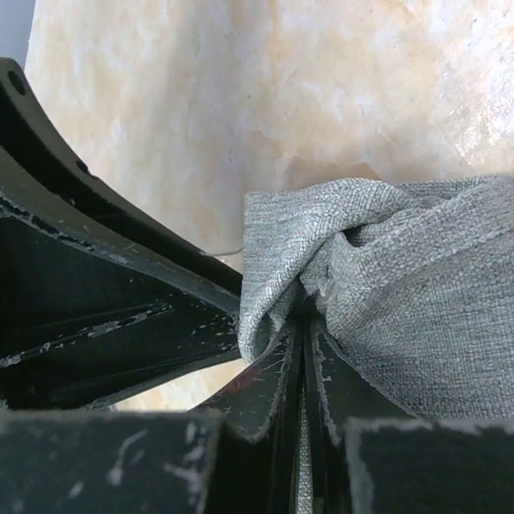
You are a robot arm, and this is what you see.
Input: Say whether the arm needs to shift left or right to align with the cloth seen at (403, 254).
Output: The cloth seen at (403, 254)? right.
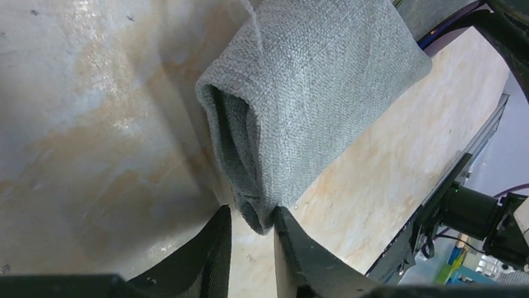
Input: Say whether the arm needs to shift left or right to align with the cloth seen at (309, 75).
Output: The cloth seen at (309, 75)? right.
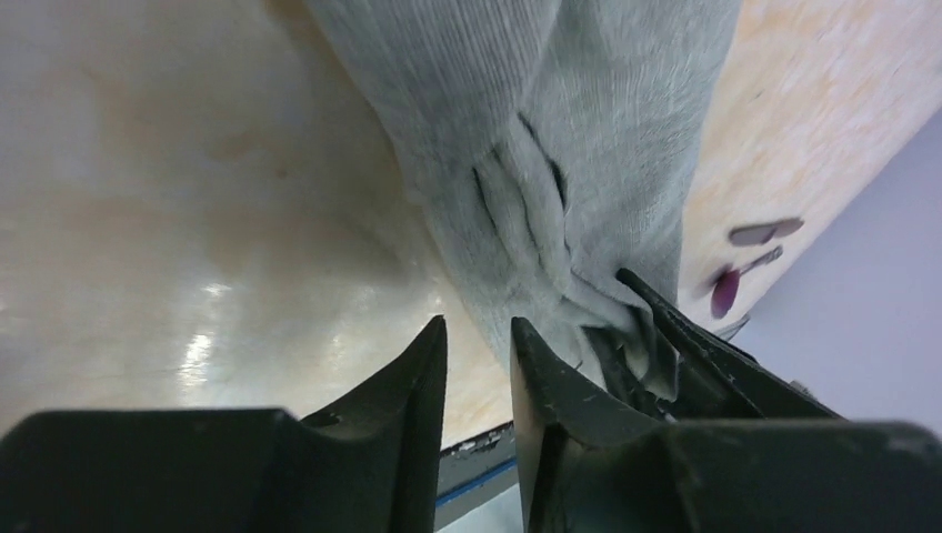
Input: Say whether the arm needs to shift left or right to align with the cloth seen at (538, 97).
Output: The cloth seen at (538, 97)? right.
